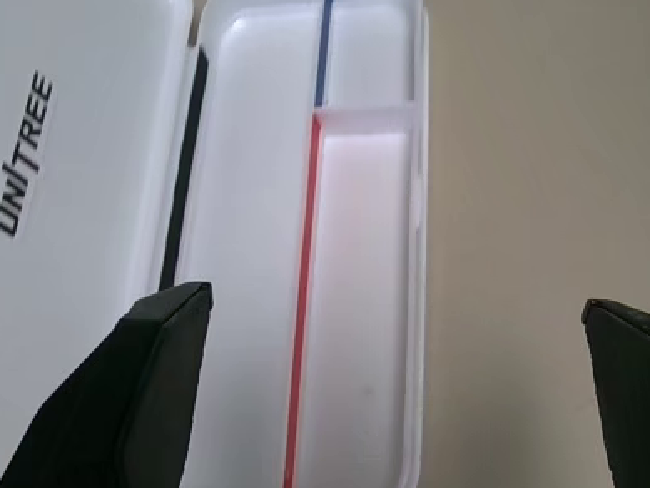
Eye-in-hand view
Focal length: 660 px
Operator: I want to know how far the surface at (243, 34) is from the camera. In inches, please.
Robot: 10.6 inches.
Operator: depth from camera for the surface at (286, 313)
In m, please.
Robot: 0.217 meters.
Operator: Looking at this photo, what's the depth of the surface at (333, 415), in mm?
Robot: 201 millimeters.
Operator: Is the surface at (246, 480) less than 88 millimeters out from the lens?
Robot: Nope.
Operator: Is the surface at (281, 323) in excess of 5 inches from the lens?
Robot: Yep.
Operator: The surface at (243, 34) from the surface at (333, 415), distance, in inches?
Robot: 6.1 inches.
